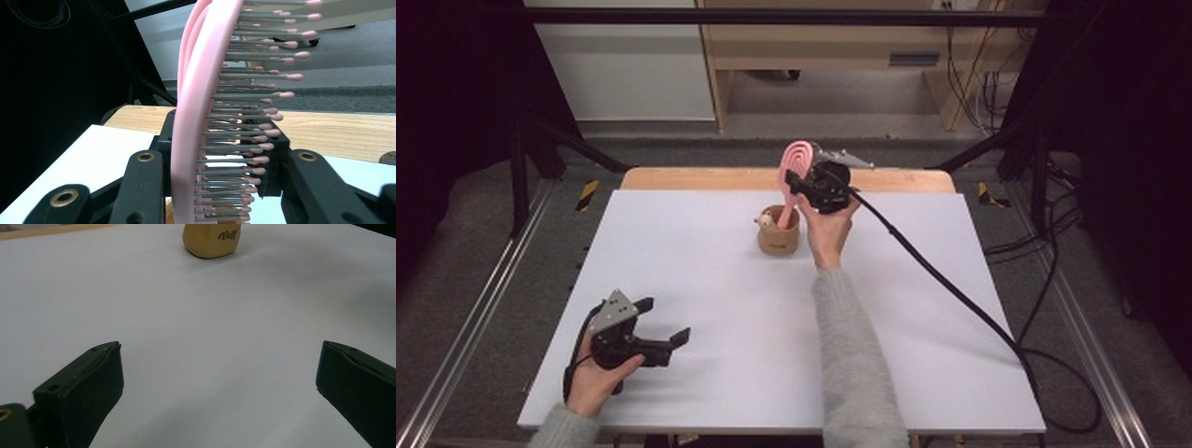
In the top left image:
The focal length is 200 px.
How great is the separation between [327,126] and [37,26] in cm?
138.5

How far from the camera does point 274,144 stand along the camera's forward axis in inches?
3.00

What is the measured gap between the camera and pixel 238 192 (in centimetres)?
8.1

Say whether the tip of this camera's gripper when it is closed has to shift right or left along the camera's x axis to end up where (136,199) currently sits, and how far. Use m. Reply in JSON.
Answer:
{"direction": "left", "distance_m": 0.025}

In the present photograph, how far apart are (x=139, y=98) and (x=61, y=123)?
53.2 centimetres

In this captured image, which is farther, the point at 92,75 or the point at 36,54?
the point at 92,75

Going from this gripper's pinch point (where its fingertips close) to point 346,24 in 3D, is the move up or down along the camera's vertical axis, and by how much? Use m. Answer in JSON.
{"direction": "up", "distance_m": 0.454}

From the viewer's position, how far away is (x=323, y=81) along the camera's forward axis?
4.102 ft

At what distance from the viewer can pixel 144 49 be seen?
52.39 inches

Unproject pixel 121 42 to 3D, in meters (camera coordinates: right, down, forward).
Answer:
(-0.490, -0.443, 1.294)

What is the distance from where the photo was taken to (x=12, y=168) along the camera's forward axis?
1012 mm

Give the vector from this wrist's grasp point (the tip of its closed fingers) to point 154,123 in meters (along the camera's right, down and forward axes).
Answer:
(-0.102, 0.019, 0.330)

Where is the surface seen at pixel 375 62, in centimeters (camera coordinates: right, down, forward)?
(108.3, -30.4, 123.1)

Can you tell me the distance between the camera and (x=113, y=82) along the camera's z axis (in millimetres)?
1500

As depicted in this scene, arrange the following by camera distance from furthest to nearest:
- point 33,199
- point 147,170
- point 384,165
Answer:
1. point 33,199
2. point 384,165
3. point 147,170

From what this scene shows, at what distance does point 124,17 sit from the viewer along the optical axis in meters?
1.135

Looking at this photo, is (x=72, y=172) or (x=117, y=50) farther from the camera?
(x=117, y=50)

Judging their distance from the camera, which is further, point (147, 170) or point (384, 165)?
point (384, 165)

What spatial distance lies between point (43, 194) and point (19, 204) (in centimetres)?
4.2

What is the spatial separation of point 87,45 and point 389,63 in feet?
6.022

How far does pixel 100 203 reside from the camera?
64mm

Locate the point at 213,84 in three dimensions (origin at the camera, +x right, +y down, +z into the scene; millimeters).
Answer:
(5, -8, 60)

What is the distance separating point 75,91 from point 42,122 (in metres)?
0.266

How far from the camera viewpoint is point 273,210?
8.47 inches

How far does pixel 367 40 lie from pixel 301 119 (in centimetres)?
157.6

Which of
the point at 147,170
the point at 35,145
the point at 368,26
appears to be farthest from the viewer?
the point at 368,26

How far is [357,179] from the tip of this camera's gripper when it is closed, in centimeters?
19.8
